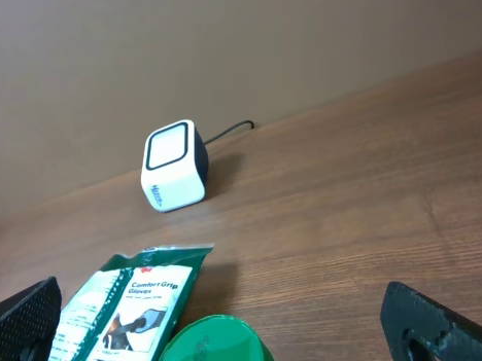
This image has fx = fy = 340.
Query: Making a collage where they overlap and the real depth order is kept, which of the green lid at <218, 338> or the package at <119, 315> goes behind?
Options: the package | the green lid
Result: the package
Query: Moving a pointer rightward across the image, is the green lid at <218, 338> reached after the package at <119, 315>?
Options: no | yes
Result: yes
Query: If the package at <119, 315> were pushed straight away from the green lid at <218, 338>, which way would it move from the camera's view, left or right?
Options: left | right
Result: left
